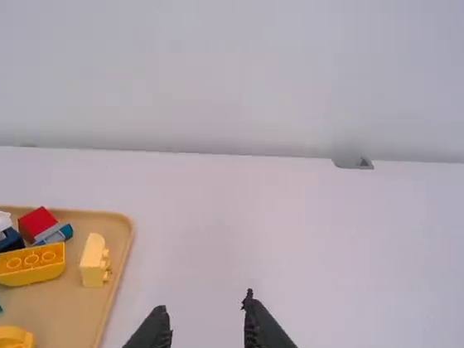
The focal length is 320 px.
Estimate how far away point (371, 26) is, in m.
0.46
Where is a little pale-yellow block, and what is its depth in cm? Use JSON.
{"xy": [92, 260], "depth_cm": 31.7}
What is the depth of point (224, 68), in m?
0.50
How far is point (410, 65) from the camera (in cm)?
49.3
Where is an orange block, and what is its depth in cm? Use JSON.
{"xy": [32, 265], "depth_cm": 32.4}
